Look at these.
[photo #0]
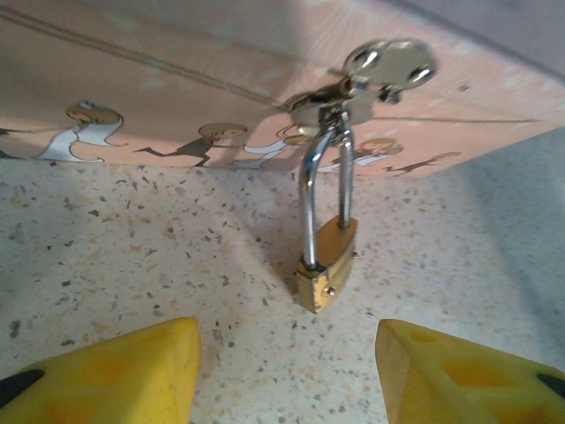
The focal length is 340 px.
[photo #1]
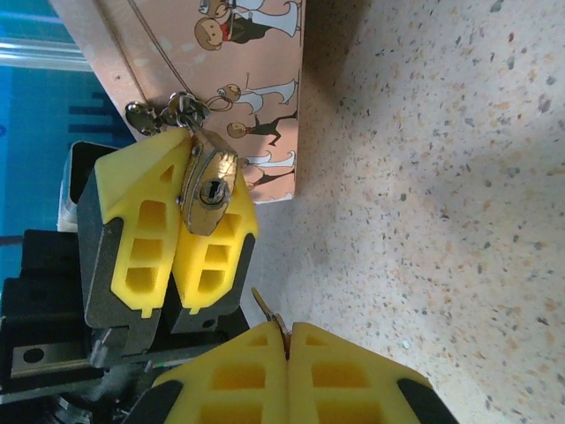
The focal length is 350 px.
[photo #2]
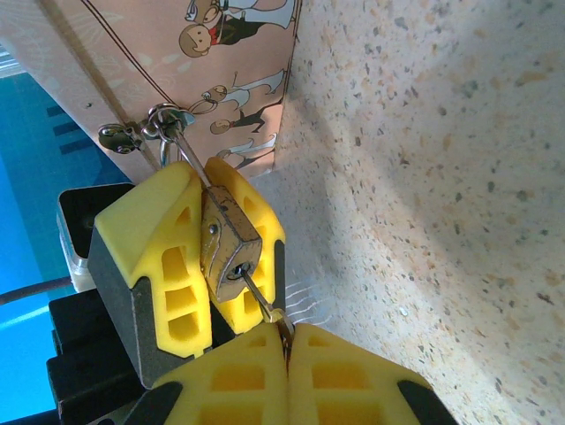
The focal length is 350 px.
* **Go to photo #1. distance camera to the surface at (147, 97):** 147 mm
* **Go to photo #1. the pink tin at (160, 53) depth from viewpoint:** 131 mm
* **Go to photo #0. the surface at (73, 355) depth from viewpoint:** 69 mm
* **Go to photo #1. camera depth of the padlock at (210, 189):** 111 mm
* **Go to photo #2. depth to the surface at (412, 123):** 82 mm
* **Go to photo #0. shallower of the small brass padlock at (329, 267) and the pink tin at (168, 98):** the pink tin
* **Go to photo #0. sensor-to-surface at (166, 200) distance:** 116 mm
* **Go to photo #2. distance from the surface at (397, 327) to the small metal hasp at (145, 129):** 126 mm
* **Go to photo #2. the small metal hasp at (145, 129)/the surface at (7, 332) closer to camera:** the small metal hasp at (145, 129)
